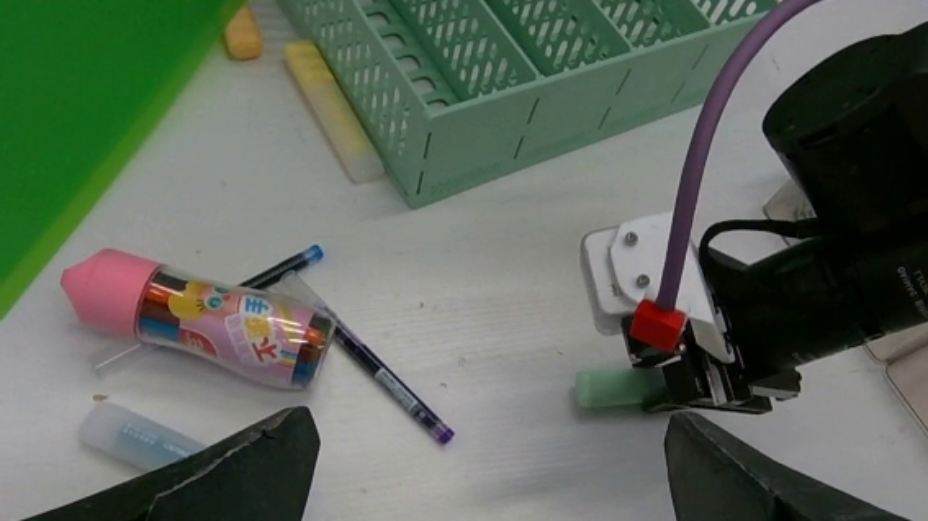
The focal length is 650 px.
Operator: So how far away from us is the dark pen in this picture?
Robot: ~14.8 inches
Operator: Still short of the pale stick after the jaws advance 8 inches straight ahead? Answer yes or no.
Robot: no
Operator: Are my finger tips less than 7 inches off from the pink-capped tube? Answer yes or no.
Robot: no
Operator: am i left of the pale stick
Answer yes or no.
Robot: no
